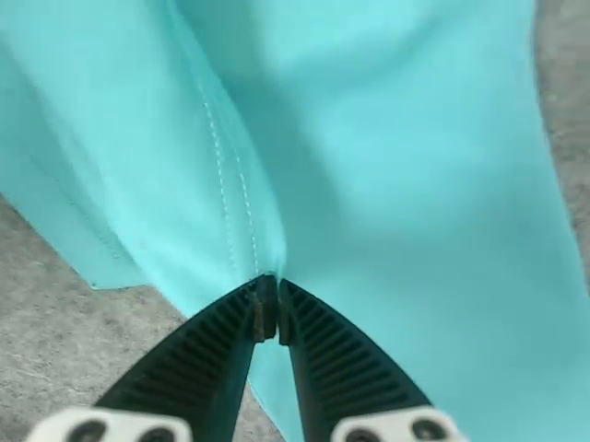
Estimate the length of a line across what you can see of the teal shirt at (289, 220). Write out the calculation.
Physical span: about 21.3 cm
Edge pixels: (27, 220), (568, 220)
Span in pixels = 568 - 27 = 541 px
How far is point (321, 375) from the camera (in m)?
0.090
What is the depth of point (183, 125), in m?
0.142
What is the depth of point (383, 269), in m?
0.161
